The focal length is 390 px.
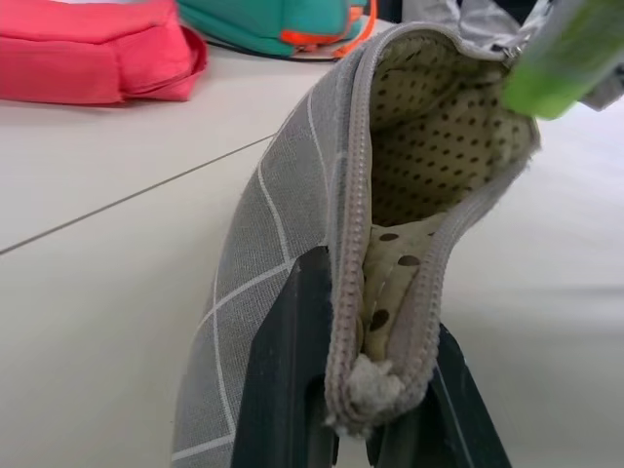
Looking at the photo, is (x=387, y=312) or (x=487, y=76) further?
(x=487, y=76)

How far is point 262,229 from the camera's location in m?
0.112

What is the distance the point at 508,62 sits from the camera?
13.2 centimetres

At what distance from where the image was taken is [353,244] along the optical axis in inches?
2.61

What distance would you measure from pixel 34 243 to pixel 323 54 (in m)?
0.433

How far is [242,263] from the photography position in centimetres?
11.3

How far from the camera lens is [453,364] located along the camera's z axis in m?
0.061

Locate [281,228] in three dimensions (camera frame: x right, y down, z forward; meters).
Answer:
(-0.007, -0.002, 0.107)

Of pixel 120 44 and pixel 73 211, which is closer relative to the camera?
pixel 73 211

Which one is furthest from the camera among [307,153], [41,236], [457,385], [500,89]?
[41,236]

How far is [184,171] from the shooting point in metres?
0.283

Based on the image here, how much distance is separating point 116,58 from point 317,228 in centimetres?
31.5

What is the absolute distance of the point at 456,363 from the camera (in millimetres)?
61

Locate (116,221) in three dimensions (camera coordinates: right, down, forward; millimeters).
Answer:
(-114, -10, 231)

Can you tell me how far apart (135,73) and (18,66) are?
0.088 metres

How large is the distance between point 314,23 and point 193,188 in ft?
1.079

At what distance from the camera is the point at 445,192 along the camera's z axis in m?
0.161

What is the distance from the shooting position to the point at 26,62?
12.26 inches

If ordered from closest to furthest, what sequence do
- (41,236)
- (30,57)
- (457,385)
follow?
(457,385)
(41,236)
(30,57)

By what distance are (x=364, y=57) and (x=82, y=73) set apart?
0.308 m

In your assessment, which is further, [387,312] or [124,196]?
[124,196]

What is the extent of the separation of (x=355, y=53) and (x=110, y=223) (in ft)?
0.604

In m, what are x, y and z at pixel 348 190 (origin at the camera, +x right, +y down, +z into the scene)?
(0.008, -0.009, 0.073)
